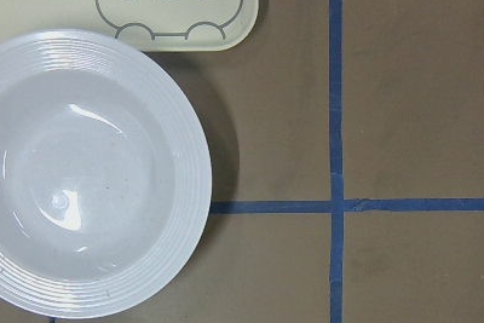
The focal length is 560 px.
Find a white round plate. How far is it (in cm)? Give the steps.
Position in the image: (70, 166)
Edges: (69, 30), (69, 317)
Span in the image = 317 - 30 = 287 px
Physical span ≈ 22.1 cm
Distance = focal length × physical span / span in the image = 560 × 22.1 / 287 = 43.1 cm
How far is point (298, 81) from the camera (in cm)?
44.3
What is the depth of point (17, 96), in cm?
43.2
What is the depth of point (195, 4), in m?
0.438
